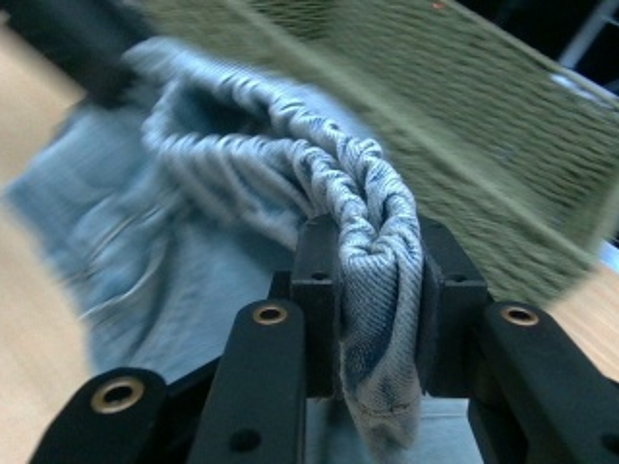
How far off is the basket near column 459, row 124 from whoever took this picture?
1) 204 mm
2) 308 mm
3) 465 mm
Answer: 3
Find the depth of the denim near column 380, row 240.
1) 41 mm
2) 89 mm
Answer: 2
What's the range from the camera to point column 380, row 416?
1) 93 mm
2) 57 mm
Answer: 1
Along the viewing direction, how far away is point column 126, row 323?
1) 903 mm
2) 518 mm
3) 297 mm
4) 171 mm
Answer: 4
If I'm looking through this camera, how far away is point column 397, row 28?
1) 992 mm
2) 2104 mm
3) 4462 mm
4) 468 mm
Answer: 4
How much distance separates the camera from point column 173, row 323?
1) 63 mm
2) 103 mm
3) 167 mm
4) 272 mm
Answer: 3
